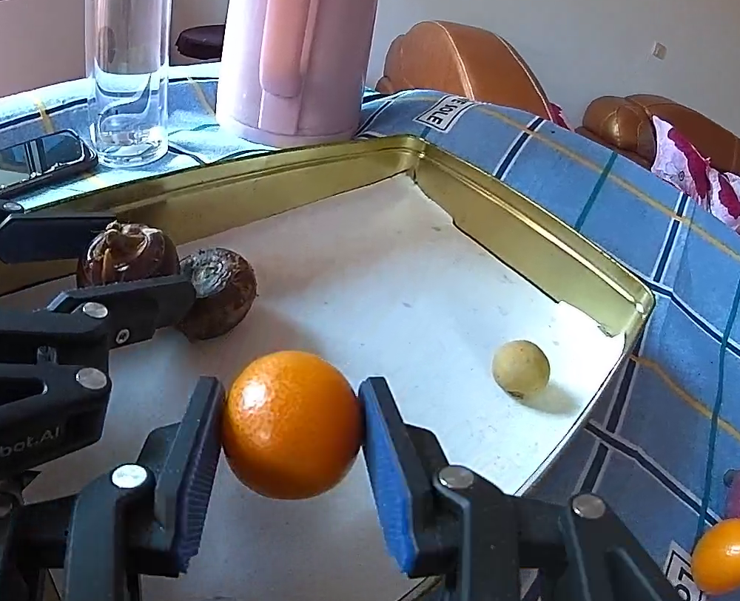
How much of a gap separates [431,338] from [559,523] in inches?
5.79

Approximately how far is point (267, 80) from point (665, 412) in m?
0.34

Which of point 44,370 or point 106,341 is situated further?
point 106,341

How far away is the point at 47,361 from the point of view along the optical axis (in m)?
0.09

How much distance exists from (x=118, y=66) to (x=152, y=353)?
0.22 metres

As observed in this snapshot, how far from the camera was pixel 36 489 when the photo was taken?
11.1 centimetres

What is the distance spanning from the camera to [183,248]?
0.22m

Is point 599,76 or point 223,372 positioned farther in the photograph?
point 599,76

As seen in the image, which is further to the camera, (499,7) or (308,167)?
(499,7)

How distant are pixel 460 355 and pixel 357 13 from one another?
0.28 metres

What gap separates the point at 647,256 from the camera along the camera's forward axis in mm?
311

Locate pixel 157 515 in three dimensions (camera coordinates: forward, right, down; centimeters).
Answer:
(6.7, -3.5, 3.9)

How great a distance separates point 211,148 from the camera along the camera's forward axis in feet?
1.08

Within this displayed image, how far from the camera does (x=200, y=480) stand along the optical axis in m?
0.08

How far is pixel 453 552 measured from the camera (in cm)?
6.9

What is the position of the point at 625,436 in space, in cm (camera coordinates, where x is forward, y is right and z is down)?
(20.3, 13.6, 7.1)

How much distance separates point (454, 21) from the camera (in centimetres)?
203.4
